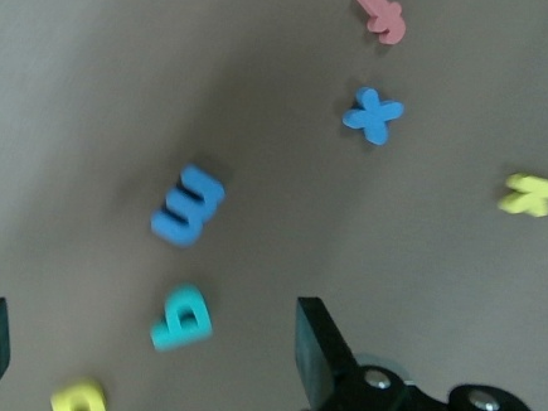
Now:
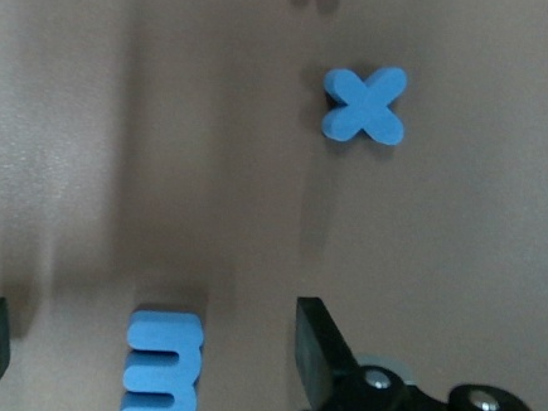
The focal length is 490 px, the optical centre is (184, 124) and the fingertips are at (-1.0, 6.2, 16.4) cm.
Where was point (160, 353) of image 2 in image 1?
[193, 195]
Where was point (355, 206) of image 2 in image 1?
[338, 168]
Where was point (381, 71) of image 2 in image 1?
[391, 101]
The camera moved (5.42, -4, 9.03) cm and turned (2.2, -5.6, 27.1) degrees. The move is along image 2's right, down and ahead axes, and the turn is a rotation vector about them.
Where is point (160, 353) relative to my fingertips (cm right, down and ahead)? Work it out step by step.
In image 1: (193, 195)
Lens distortion: small
With the camera's turn undone = (193, 195) rotated by (-2.2, 5.6, -27.1) degrees = (276, 191)
Disparity in y = 191 - 353 = -162 px
Pixels from centre = 191 - 124 = 67 px
Depth = (focal length * move down - pixels from centre * move ahead) / disparity = (490 * (-4) - 67 * 9.03) / (-162) = (-1960 - 605.01) / (-162) = -2565.01 / (-162) = 15.8 cm
Right of the camera = (x - centre x) * depth / focal length = (160 - 184) * 15.8 / 490 = -0.8 cm
Down from the camera = (y - centre y) * depth / focal length = (353 - 124) * 15.8 / 490 = 7.4 cm
From the fingertips = (right, down, depth) - fingertips = (-0.8, 7.4, 15.8) - (-1.0, 6.2, 16.4) = (0.2, 1.2, -0.6) cm
Between the fingers? maybe
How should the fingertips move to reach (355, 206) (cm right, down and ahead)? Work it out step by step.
In image 1: (338, 168)
Lens distortion: small
With the camera's turn undone = (338, 168) rotated by (-2.2, 5.6, -27.1) degrees = (399, 99)
Disparity in y = 99 - 206 = -107 px
Pixels from centre = 99 - 124 = -25 px
Depth = (focal length * move down - pixels from centre * move ahead) / disparity = (490 * (-4) - (-25) * 9.03) / (-107) = (-1960 - (-225.75)) / (-107) = -1734.25 / (-107) = 16.2 cm
Right of the camera = (x - centre x) * depth / focal length = (355 - 184) * 16.2 / 490 = 5.7 cm
Down from the camera = (y - centre y) * depth / focal length = (206 - 124) * 16.2 / 490 = 2.7 cm
From the fingertips = (right, down, depth) - fingertips = (5.7, 2.7, 16.2) - (-1.0, 6.2, 16.4) = (6.7, -3.5, -0.2) cm
Between the fingers? no
